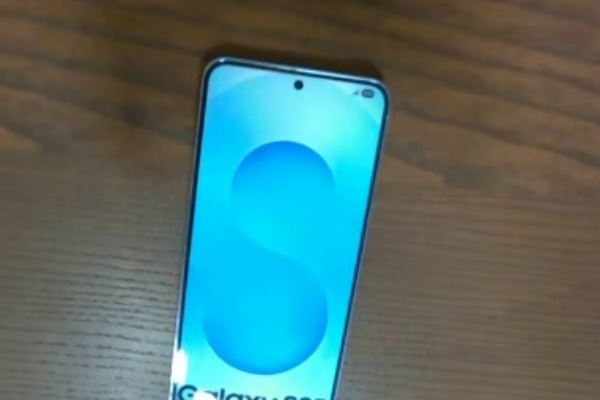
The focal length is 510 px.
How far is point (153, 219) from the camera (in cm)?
20.4
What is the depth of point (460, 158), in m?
0.205
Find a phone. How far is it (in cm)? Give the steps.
Position in the image: (292, 118)
Edges: (188, 236), (360, 260)
Size in the image = sqrt((360 - 188)**2 + (260 - 236)**2) = 174 px
True size ~ 6.8 cm
Distance from the camera = focal length * true size / size in the image = 510 * 6.8 / 174 = 19.9 cm
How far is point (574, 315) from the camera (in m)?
0.226
